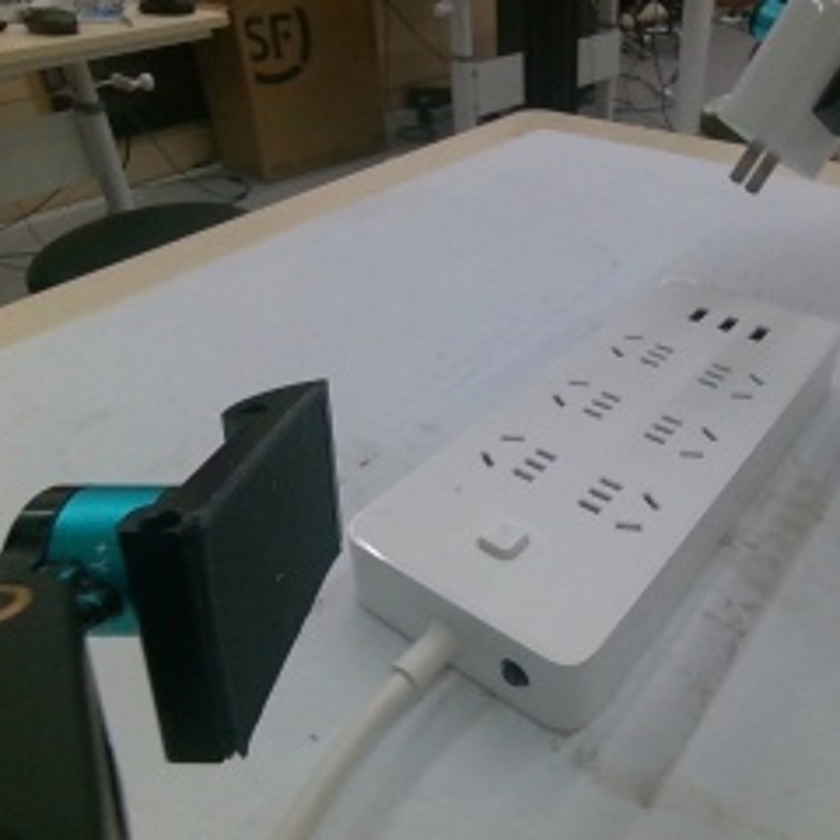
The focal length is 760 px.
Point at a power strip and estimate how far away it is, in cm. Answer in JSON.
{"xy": [537, 544], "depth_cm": 22.3}
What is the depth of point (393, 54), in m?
2.747
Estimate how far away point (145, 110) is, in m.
2.372
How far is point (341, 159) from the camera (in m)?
2.684
